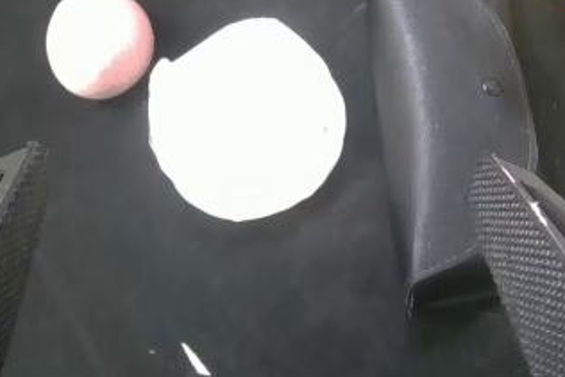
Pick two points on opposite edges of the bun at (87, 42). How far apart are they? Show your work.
Actual size ≈ 6.6 cm
Edge pixels: (47, 42), (154, 42)
Size in pixels = 154 - 47 = 107 px
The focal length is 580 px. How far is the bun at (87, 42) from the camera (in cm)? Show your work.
Distance = focal length × actual size / size in pixels = 580 × 6.6 / 107 = 35.8 cm
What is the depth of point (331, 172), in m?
0.303
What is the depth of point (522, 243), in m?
0.106
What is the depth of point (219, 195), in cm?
30.8
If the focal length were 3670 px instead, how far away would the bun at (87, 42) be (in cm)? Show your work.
Distance = focal length × actual size / size in pixels = 3670 × 6.6 / 107 = 226.4 cm
